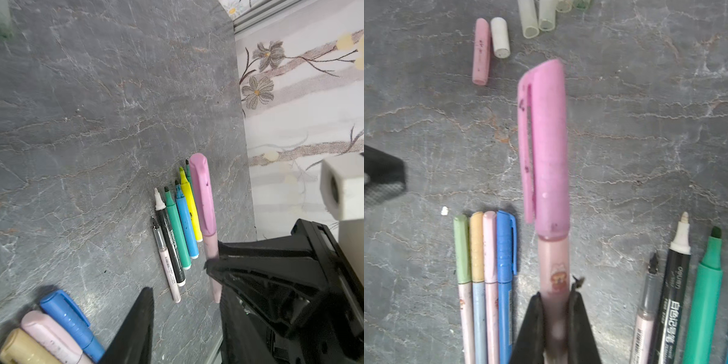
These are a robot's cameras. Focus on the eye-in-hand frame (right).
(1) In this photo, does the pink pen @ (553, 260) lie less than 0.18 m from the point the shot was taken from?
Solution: Yes
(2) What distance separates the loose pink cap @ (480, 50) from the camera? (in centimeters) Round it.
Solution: 23 cm
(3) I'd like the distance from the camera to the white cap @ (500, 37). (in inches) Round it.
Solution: 9 in
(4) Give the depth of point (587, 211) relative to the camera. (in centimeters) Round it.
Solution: 20 cm
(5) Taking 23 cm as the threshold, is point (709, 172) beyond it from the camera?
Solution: No
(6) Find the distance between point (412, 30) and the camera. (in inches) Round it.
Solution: 11 in
